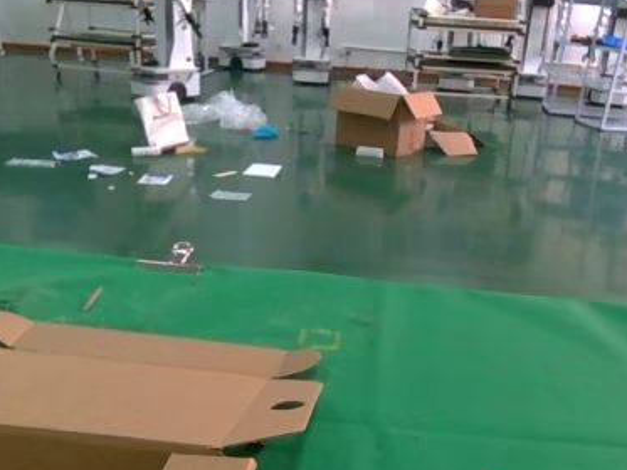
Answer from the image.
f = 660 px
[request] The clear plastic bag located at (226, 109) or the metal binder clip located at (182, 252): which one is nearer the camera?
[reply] The metal binder clip
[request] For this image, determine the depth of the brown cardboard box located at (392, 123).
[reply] Approximately 394.9 centimetres
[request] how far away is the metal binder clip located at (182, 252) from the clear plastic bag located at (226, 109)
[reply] Approximately 405.3 centimetres
